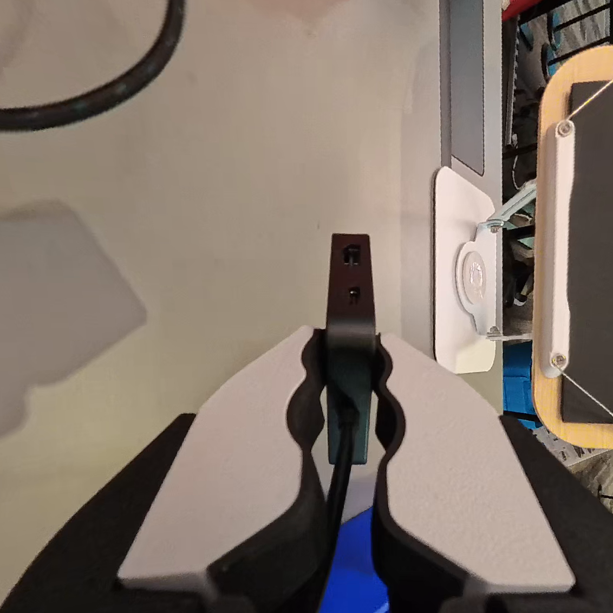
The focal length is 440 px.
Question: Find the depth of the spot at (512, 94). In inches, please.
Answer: 100.3 in

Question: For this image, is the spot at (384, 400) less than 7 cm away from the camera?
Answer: no

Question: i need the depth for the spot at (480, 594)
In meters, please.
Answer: 0.054 m

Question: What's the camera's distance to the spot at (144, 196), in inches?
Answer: 9.8 in

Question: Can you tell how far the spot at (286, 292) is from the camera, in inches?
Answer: 12.3 in

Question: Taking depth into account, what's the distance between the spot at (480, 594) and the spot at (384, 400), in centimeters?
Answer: 4.7 cm

